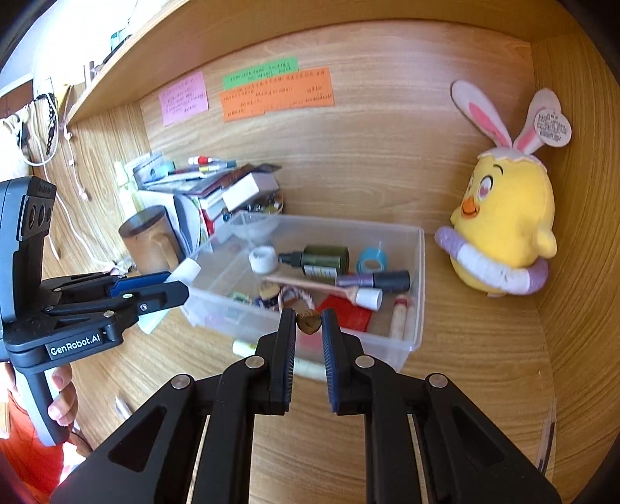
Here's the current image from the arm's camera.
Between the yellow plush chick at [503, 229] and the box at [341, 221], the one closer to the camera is the yellow plush chick.
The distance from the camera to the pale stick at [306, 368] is 20.6 centimetres.
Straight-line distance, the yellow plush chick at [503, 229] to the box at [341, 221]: 19.2 centimetres.
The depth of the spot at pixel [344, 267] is 29.9 centimetres.
